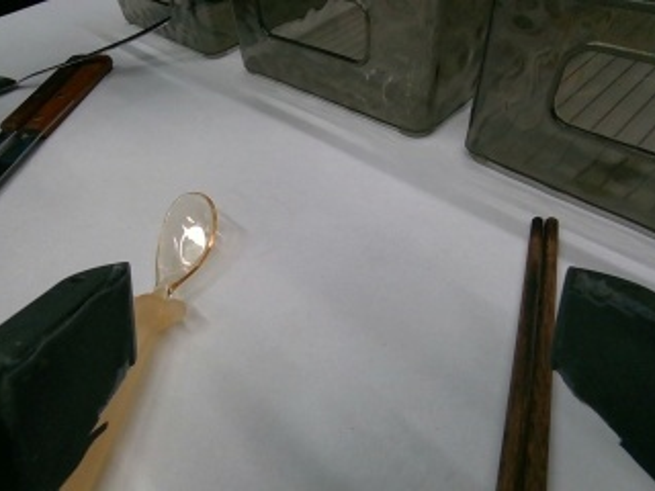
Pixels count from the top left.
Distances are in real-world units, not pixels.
Tell me how far it is between pixel (363, 262) and pixel (570, 330).
Approx. 104 mm.
How far does pixel (525, 449) lie from the point of view of this shot?
Approx. 128 mm.
From this vantage point, how far off is pixel (299, 453)?
Approx. 132 mm.
camera-to-pixel (156, 389) minus camera-to-pixel (570, 330)?
Approx. 71 mm.
does pixel (363, 262) exceed 100 mm in distance from the camera
Yes.
